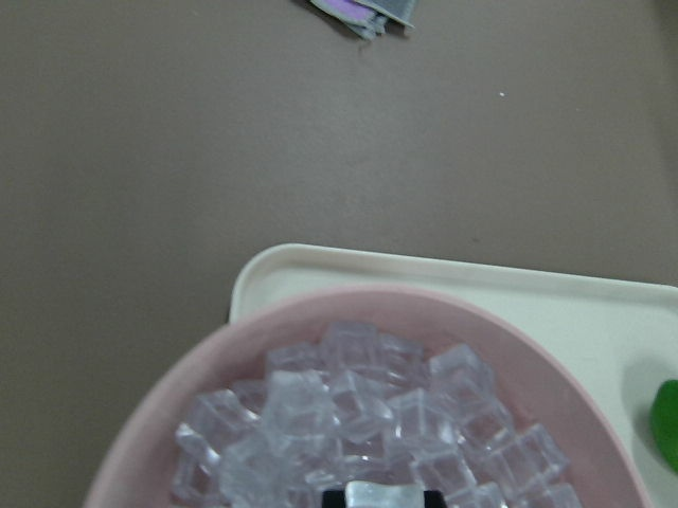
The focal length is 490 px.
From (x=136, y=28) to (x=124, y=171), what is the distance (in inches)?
4.24

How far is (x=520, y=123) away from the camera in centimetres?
36.1

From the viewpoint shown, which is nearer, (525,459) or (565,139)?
(525,459)

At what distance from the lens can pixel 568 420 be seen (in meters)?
0.216

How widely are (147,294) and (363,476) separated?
0.156 metres

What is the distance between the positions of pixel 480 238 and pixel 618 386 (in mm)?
123

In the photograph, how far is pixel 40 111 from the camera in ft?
0.961

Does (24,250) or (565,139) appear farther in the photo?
(565,139)

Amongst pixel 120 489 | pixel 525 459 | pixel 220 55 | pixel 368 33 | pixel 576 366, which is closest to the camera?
pixel 120 489

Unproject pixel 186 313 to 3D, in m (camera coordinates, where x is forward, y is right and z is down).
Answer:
(0.270, -0.084, 0.034)

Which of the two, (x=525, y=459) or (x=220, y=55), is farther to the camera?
(x=220, y=55)

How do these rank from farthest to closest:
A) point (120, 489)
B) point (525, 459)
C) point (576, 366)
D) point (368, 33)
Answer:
point (368, 33)
point (576, 366)
point (525, 459)
point (120, 489)

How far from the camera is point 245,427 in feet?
0.613

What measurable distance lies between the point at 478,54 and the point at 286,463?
0.327m

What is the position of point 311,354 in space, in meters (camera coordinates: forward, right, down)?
(0.205, -0.012, 0.043)

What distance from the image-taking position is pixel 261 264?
275 mm

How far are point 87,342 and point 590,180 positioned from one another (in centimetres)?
34.4

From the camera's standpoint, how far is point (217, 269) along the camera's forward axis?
0.281m

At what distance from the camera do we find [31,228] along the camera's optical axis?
0.884 feet

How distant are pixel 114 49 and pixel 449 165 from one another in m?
0.233

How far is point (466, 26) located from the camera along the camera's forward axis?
383 mm

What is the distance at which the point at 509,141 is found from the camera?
35.3cm

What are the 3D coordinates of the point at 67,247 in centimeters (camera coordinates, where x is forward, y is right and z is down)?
(27.0, -15.0, -0.3)
